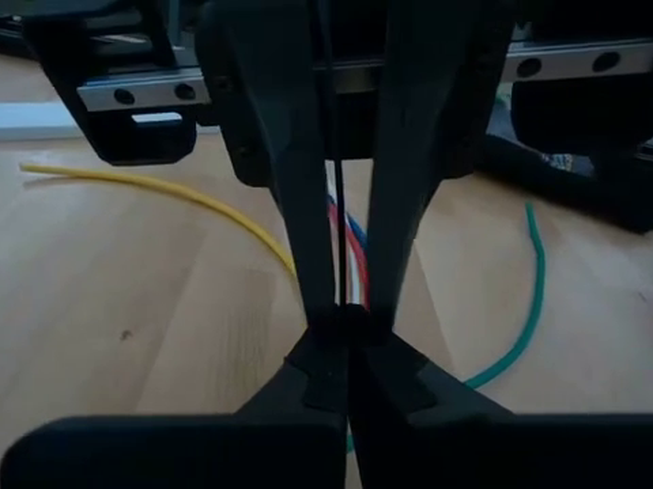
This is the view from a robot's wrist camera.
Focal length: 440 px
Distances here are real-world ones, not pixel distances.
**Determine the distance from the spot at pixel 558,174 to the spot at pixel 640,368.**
~21.1 cm

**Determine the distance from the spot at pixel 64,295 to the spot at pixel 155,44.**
~12.1 cm

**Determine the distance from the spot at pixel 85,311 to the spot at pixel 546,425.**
~19.3 cm

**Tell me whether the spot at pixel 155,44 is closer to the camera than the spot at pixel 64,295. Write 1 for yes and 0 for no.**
1

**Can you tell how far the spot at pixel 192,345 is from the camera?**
~18.2 cm

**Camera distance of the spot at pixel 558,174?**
~39.5 cm

